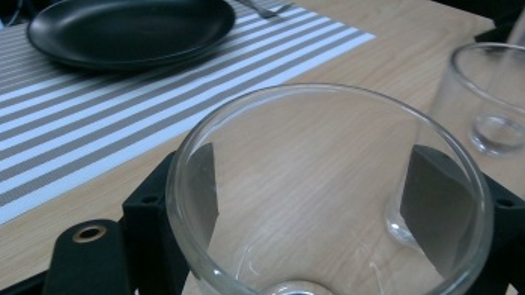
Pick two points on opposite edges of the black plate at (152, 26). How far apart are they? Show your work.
Actual size ~ 20.2 cm
Edge pixels: (27, 31), (232, 25)
Size in the image = sqrt((232 - 27)**2 + (31 - 25)**2) = 205 px
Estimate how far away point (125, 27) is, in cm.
37.8
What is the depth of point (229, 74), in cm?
32.7
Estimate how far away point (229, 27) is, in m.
0.349
